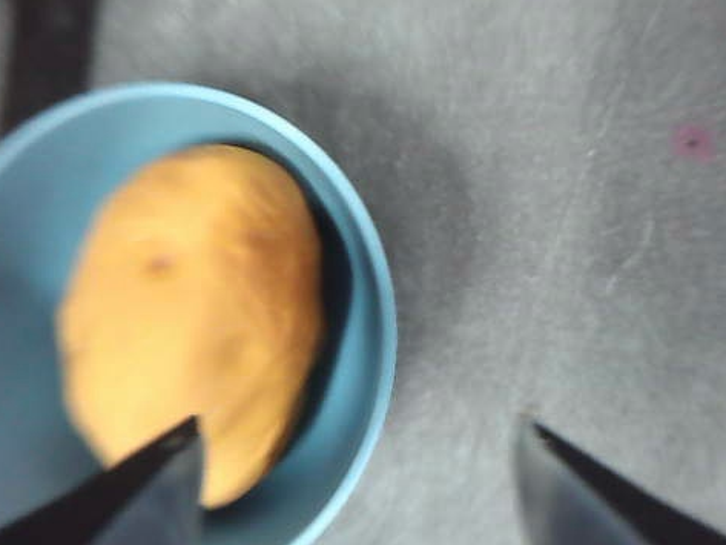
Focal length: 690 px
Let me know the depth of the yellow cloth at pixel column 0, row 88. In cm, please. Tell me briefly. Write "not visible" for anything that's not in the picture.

not visible

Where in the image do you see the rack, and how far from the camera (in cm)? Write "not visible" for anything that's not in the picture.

not visible

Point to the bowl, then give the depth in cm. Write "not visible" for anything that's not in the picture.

column 379, row 320, 16.3 cm

